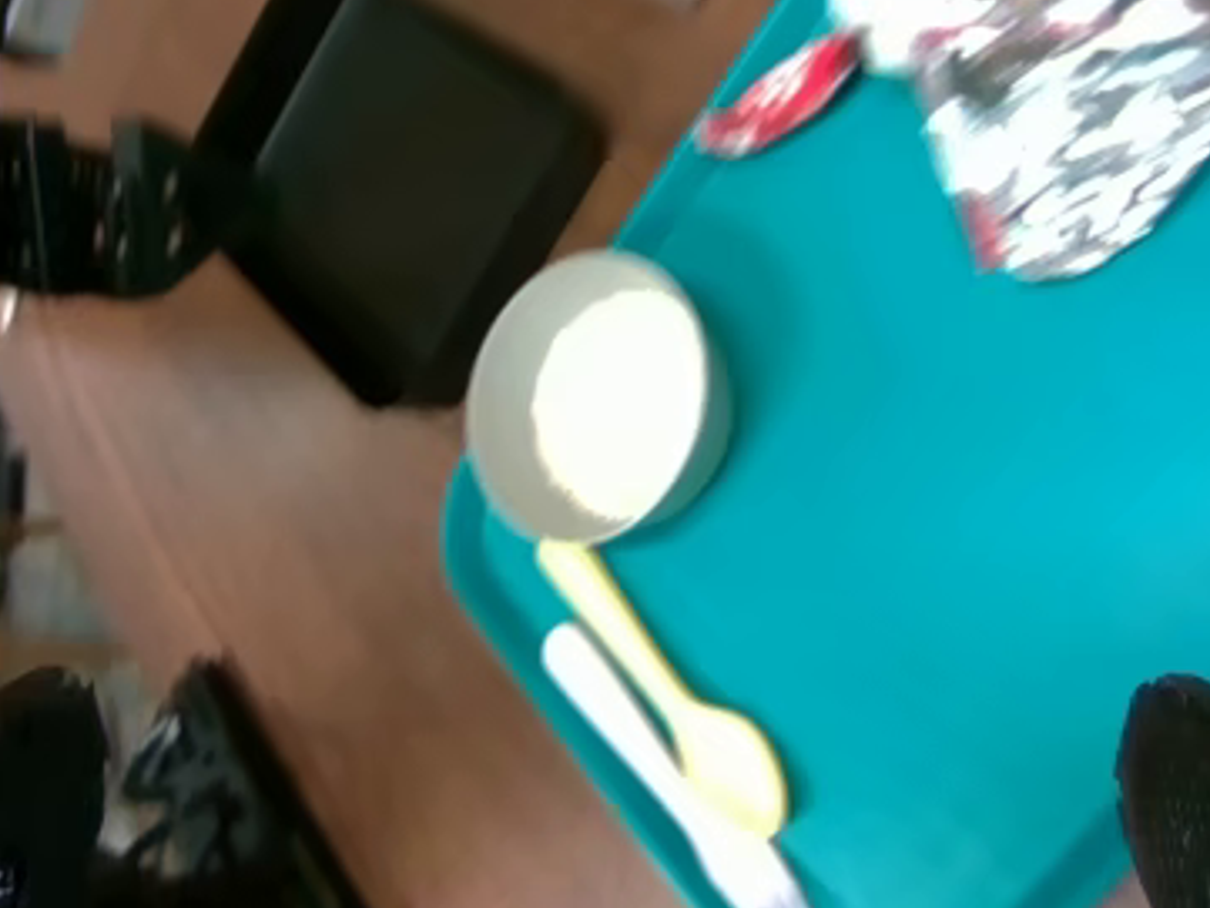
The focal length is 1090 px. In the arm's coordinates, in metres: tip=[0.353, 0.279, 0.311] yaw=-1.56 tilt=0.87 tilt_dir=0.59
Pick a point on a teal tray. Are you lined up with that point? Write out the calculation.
Teal tray: pixel (1094, 484)
Spot straight below the gripper: (1148, 657)
Offset right in the image: about -0.011 m
Offset up in the image: about 0.056 m
Image right, in the arm's axes = (cos(yaw), sin(yaw)) = (cos(-1.56), sin(-1.56)) = (0.011, -1.000)
Image up, in the arm's axes = (-sin(yaw), cos(yaw)) = (1.000, 0.011)
Move = offset right * image right + offset up * image up = -0.011 * (0.011, -1.000) + 0.056 * (1.000, 0.011) = (0.056, 0.012) m
New position = tip + move = (0.353, 0.279) + (0.056, 0.012) = (0.409, 0.291) m
Length of the move = sqrt(0.056^2 + 0.012^2) = 0.057 m
Lined up (within 0.02 m)? 0.057 >= 0.02, so no
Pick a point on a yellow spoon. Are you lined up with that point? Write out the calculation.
Yellow spoon: pixel (729, 758)
Spot straight below the gripper: (1148, 657)
Offset right in the image: about -0.151 m
Offset up in the image: about -0.039 m
Image right, in the arm's axes = (cos(yaw), sin(yaw)) = (cos(-1.56), sin(-1.56)) = (0.011, -1.000)
Image up, in the arm's axes = (-sin(yaw), cos(yaw)) = (1.000, 0.011)
Move = offset right * image right + offset up * image up = -0.151 * (0.011, -1.000) + (-0.039) * (1.000, 0.011) = (-0.041, 0.151) m
New position = tip + move = (0.353, 0.279) + (-0.041, 0.151) = (0.312, 0.430) m
Length of the move = sqrt((-0.041)^2 + 0.151^2) = 0.156 m
Lined up (within 0.02 m)? 0.156 >= 0.02, so no
